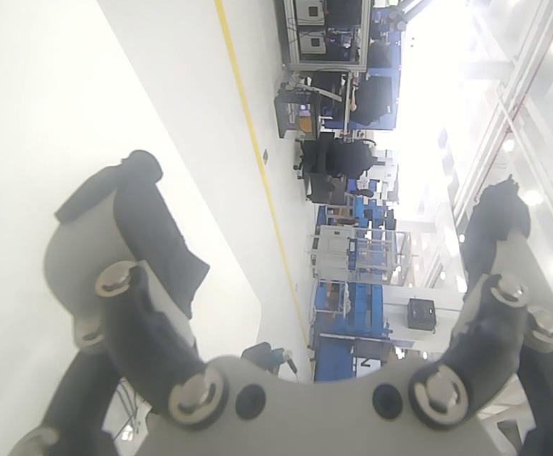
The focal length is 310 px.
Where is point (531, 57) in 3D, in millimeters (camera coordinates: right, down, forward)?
(4609, -3069, 4664)

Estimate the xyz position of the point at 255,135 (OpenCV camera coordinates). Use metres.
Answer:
(-0.160, -0.800, 2.647)

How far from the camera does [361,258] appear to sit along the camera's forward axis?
6.05 metres

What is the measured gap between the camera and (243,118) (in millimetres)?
2377

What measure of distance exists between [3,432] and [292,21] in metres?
3.19

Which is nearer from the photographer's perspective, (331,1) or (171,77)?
(171,77)

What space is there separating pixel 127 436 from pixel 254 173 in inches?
93.55

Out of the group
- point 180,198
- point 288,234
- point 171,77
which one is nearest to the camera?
point 180,198

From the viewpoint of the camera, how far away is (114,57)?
12.93 inches

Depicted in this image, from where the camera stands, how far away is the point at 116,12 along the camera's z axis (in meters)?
1.17

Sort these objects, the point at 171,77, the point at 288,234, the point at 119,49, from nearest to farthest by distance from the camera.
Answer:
the point at 119,49, the point at 171,77, the point at 288,234

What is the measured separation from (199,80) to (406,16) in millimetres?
2432

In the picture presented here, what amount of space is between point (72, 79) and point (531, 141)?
6.97m

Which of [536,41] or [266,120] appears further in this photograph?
[536,41]

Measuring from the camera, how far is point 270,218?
130.36 inches

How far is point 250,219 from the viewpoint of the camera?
2.80 metres

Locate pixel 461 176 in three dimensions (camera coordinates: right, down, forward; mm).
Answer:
(4183, -1152, 6482)

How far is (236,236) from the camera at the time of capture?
2.54m

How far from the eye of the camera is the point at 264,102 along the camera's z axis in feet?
8.97

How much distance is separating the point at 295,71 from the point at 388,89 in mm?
1061

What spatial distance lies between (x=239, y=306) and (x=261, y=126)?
2230 millimetres

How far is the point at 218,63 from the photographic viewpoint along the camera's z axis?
189.8cm
